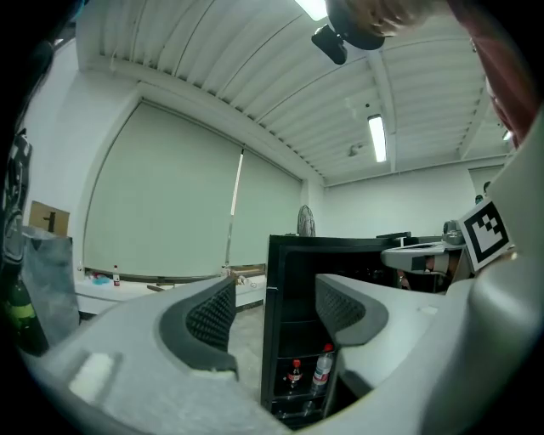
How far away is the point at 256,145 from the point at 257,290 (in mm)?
2303

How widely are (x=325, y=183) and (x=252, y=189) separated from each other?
2.358 meters

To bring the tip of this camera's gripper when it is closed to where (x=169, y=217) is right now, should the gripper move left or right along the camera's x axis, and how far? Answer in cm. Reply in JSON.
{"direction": "left", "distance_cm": 116.9}

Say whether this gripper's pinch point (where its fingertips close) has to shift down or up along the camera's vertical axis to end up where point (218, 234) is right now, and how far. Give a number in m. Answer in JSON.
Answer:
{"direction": "down", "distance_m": 0.189}

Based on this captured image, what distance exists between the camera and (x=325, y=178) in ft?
11.443

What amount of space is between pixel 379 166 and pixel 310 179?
175.1 centimetres

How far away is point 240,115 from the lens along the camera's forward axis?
5.401 ft

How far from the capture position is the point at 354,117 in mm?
1461

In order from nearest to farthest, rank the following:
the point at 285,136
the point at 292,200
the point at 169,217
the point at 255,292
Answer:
the point at 169,217 < the point at 255,292 < the point at 285,136 < the point at 292,200

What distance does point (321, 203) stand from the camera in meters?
3.373

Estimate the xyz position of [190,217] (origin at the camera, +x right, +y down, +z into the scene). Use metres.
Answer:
(-0.987, 0.024, 1.391)

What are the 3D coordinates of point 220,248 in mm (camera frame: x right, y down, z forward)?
(-705, 440, 1632)

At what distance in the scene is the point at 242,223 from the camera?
190.0 cm

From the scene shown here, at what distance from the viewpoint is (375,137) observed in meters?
1.343

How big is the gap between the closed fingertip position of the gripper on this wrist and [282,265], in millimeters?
142

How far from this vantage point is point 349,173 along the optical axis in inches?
117.75

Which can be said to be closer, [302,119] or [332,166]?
[302,119]

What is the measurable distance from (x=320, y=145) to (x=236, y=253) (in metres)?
2.461

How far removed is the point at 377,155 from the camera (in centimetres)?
169.1

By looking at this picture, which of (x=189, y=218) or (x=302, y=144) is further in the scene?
(x=302, y=144)

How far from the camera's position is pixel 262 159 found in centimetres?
227.1

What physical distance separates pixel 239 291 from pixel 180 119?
8.016 feet

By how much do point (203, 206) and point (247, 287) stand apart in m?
1.191

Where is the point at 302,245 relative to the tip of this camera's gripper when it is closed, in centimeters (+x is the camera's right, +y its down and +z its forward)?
(5.2, 0.6, 14.4)

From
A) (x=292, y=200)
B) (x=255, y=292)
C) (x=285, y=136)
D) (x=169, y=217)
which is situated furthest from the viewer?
(x=292, y=200)

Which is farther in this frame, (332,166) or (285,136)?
(332,166)

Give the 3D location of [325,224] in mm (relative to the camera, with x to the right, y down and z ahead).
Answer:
(1465, 247, 3447)
